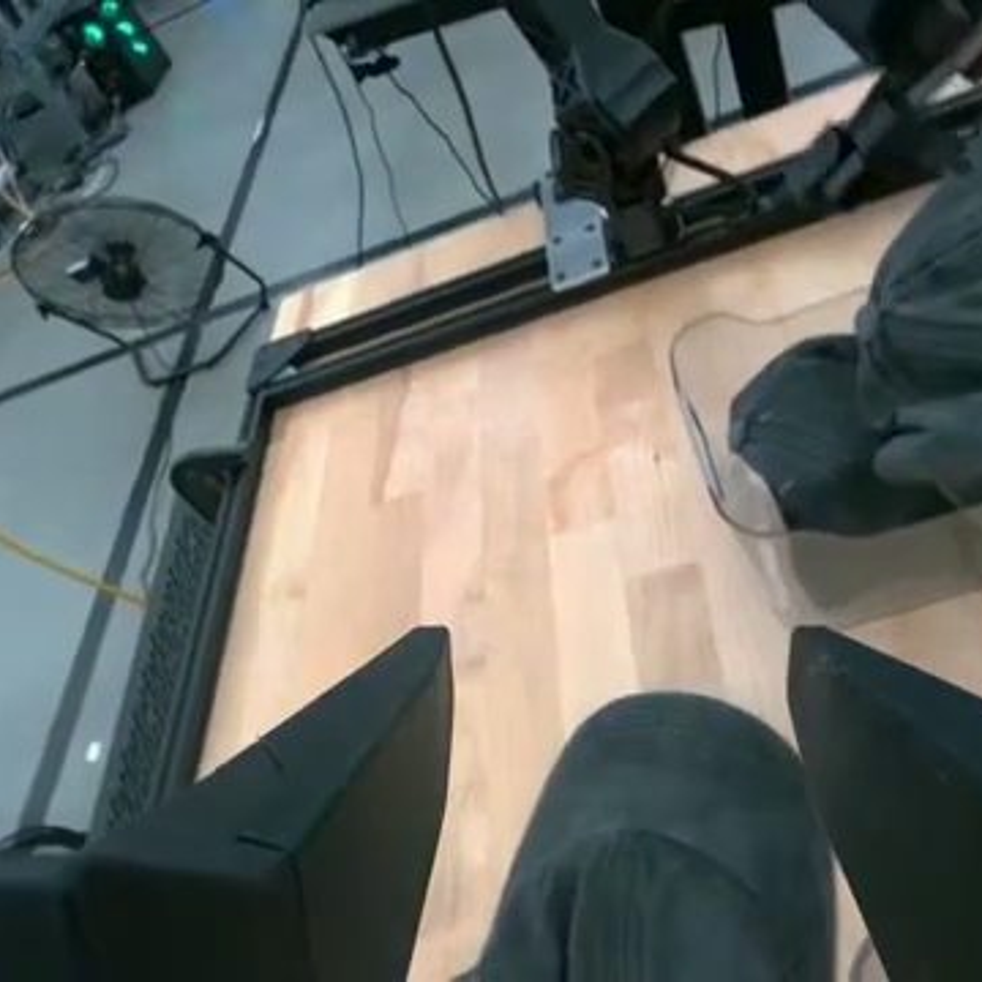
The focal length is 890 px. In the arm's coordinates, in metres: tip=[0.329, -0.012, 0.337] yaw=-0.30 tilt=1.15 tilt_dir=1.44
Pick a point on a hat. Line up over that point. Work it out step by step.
Hat: at (661, 849)
Going straight down, the gripper lands: below the image
Error right in the image ≈ -0.060 m
Error up in the image ≈ 0.099 m
Image right, in the arm's axes = (cos(yaw), sin(yaw)) = (cos(-0.30), sin(-0.30)) = (0.955, -0.296)
Image up, in the arm's axes = (-sin(yaw), cos(yaw)) = (0.296, 0.955)
Move = error right × image right + error up × image up = -0.060 × (0.955, -0.296) + 0.099 × (0.296, 0.955) = (-0.028, 0.112) m
New position = tip + move = (0.329, -0.012) + (-0.028, 0.112) = (0.301, 0.100) m
Length of the move = √((-0.028)² + 0.112²) = 0.115 m
Lined up to begin with (within 0.02 m)? 0.115 ≥ 0.02, so no
